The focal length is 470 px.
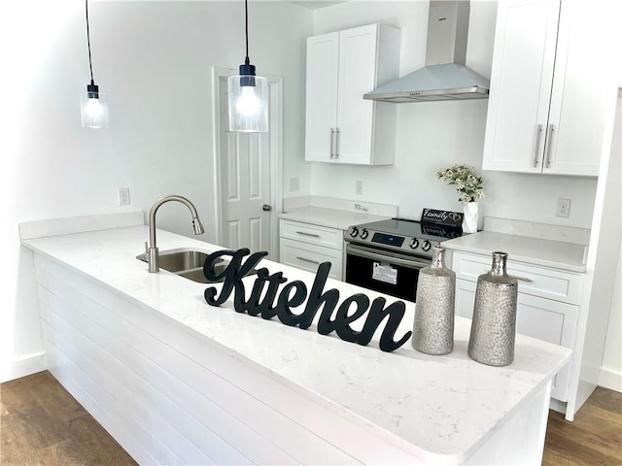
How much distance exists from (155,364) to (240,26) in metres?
2.84

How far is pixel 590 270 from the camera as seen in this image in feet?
8.04

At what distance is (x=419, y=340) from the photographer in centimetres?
136

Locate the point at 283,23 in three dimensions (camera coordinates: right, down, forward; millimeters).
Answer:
(-239, -1805, 4090)

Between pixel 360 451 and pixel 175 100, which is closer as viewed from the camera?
pixel 360 451

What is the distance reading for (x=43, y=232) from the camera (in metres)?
2.95

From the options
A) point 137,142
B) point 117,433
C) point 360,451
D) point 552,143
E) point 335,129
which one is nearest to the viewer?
point 360,451

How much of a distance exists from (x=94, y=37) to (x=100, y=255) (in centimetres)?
148

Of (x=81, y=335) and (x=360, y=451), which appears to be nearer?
(x=360, y=451)

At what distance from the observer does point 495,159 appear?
302 centimetres

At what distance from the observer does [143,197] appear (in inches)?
134

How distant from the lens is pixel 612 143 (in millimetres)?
2352

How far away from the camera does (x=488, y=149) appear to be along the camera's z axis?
3.04 meters

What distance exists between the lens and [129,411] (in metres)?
2.18

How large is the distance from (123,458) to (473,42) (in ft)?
11.0

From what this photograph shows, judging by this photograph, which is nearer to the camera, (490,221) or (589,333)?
(589,333)

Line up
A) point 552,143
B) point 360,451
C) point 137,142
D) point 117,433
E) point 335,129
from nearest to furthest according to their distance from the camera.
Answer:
point 360,451
point 117,433
point 552,143
point 137,142
point 335,129

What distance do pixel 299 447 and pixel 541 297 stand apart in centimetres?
187

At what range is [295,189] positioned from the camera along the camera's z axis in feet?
14.8

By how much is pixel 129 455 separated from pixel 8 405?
977 millimetres

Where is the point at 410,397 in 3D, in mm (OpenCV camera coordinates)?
(238, 394, 1134)

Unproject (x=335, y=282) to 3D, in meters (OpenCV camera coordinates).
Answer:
(0.11, 0.21, 2.04)

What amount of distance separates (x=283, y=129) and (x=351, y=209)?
0.94m
